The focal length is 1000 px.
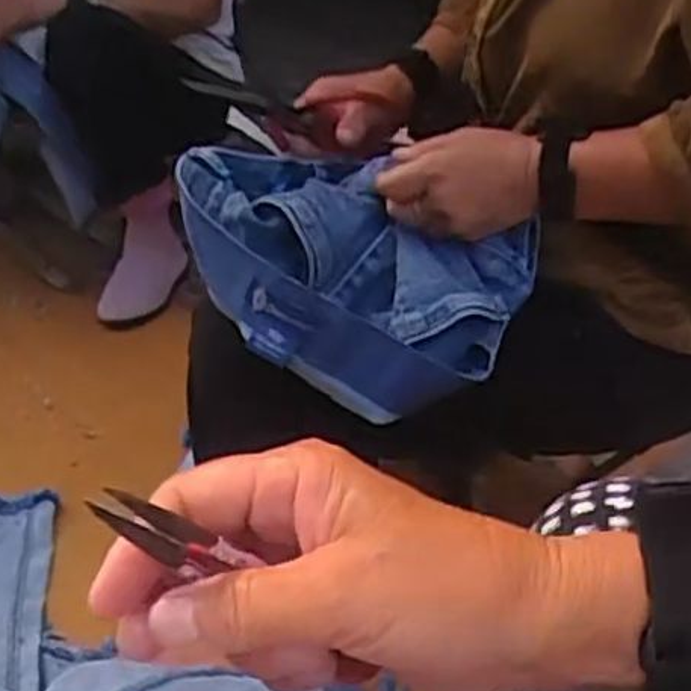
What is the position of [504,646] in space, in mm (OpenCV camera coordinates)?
(44, 82, 270)

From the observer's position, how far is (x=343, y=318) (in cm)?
68.8

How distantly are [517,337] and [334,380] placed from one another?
177mm

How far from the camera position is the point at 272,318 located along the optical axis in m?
0.691

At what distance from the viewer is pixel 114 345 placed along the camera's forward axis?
143.9 centimetres

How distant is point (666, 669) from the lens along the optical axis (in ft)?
0.894

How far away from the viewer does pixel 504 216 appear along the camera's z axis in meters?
0.732

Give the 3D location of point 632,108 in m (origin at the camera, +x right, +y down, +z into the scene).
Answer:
(0.209, -0.172, 0.737)

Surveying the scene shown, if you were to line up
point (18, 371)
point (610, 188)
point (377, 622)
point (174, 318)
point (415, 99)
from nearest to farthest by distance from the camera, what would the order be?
point (377, 622) < point (610, 188) < point (415, 99) < point (18, 371) < point (174, 318)

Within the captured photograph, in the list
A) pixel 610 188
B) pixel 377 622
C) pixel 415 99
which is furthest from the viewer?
pixel 415 99

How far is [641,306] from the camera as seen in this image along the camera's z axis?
784 millimetres

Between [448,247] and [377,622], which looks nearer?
[377,622]

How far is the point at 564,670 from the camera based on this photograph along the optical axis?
277 millimetres

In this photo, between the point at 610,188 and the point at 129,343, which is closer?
the point at 610,188

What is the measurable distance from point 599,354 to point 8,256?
1.081 meters

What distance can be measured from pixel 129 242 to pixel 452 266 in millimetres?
816

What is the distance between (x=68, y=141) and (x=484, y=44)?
83.4cm

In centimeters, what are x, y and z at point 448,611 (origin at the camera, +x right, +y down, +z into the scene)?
(2.7, 7.1, 26.2)

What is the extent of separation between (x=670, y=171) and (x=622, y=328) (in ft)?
0.579

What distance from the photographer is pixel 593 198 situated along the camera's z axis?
697 mm

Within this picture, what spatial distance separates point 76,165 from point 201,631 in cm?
132.8

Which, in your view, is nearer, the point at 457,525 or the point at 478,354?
the point at 457,525

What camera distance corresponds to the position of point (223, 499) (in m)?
0.290
